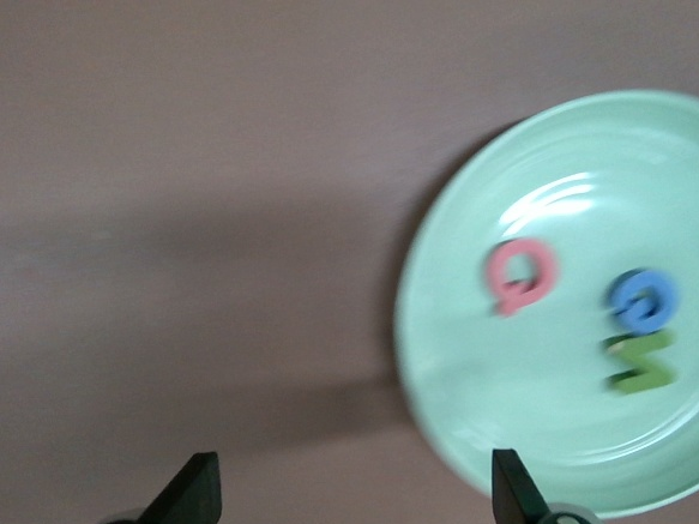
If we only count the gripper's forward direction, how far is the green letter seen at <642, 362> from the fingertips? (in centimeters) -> 6.7 cm
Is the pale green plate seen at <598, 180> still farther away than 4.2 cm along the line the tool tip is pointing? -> yes
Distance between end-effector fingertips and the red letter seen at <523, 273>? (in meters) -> 0.116 m
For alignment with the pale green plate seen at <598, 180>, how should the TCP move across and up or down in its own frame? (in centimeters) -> right by 10.9 cm, then up by 10.4 cm
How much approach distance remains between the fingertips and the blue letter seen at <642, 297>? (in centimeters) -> 6.6 cm
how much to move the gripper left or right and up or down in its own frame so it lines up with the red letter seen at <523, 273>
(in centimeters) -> right by 7.6 cm, then up by 6.0 cm
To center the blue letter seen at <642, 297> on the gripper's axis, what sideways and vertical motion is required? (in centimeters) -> right by 13.6 cm, then up by 4.8 cm
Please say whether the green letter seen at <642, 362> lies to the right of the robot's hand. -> yes
